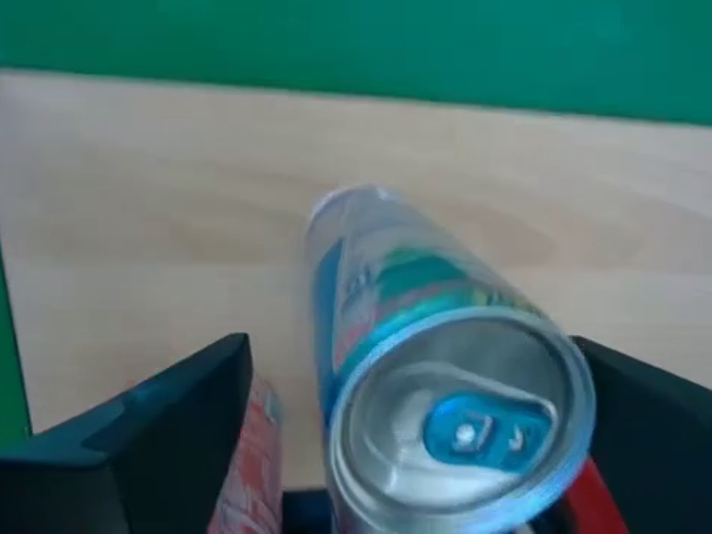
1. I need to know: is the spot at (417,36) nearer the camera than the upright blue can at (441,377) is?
no
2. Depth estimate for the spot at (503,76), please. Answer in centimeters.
about 20.6 centimeters
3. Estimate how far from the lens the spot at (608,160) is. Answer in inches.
about 8.6 inches
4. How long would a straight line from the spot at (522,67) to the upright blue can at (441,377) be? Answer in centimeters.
about 17.1 centimeters
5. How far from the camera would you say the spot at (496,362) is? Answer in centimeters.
about 8.5 centimeters
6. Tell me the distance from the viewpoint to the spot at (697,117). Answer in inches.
about 8.7 inches
